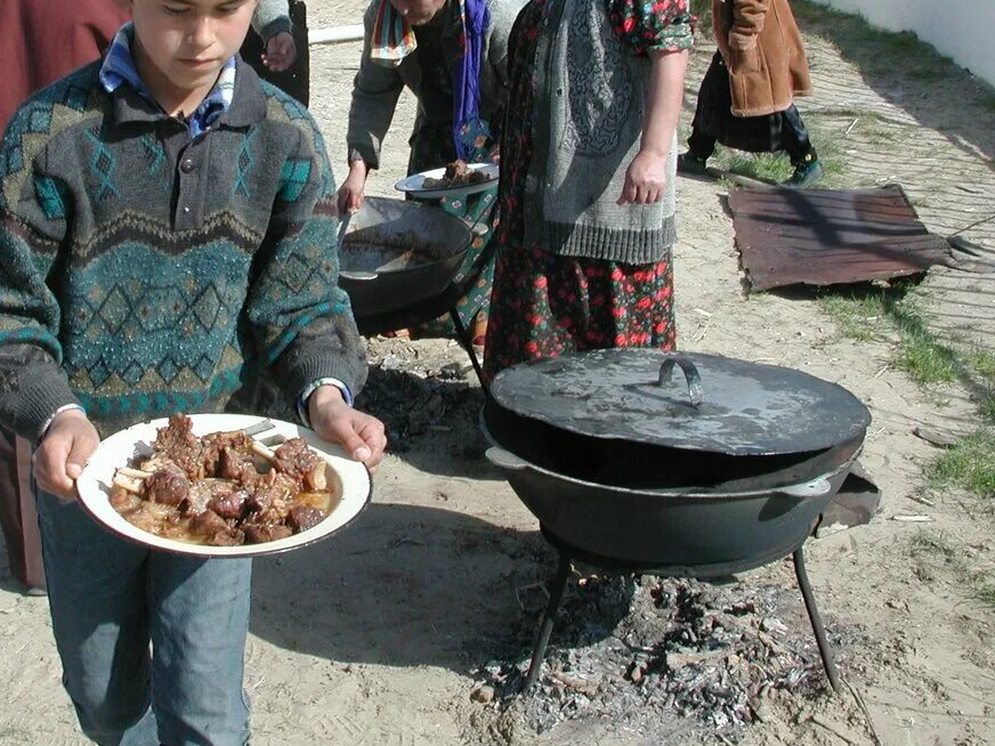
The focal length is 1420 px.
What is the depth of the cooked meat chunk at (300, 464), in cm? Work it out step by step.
Edges: (278, 444), (326, 488)
Real span ≈ 10.5 cm
Span in pixels = √((326 - 278)² + (488 - 444)²) = 65 px
Depth = focal length · real span / span in pixels = 1420 · 10.5 / 65 = 229.4 cm
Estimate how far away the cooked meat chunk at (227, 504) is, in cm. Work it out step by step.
Edges: (206, 505), (246, 505)
Real span ≈ 6.1 cm
Span in pixels = 246 - 206 = 40 px
Depth = focal length · real span / span in pixels = 1420 · 6.1 / 40 = 216.6 cm
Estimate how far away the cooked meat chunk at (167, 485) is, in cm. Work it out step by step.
Edges: (145, 488), (190, 488)
Real span ≈ 6.8 cm
Span in pixels = 190 - 145 = 45 px
Depth = focal length · real span / span in pixels = 1420 · 6.8 / 45 = 214.6 cm
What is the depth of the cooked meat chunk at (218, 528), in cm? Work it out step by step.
Edges: (188, 533), (240, 533)
Real span ≈ 7.9 cm
Span in pixels = 240 - 188 = 52 px
Depth = focal length · real span / span in pixels = 1420 · 7.9 / 52 = 215.7 cm
